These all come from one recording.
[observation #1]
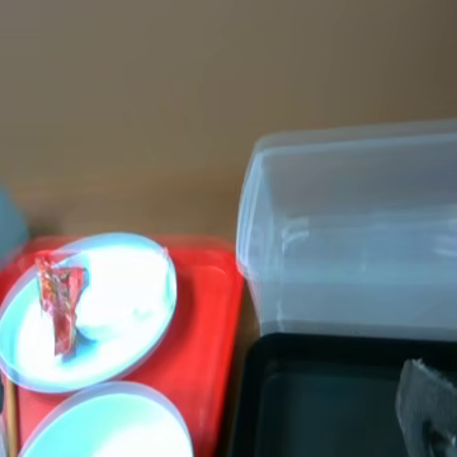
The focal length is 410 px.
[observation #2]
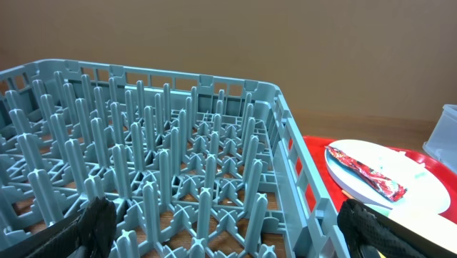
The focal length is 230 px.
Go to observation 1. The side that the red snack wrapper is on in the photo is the left.
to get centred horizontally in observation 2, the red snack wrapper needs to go left.
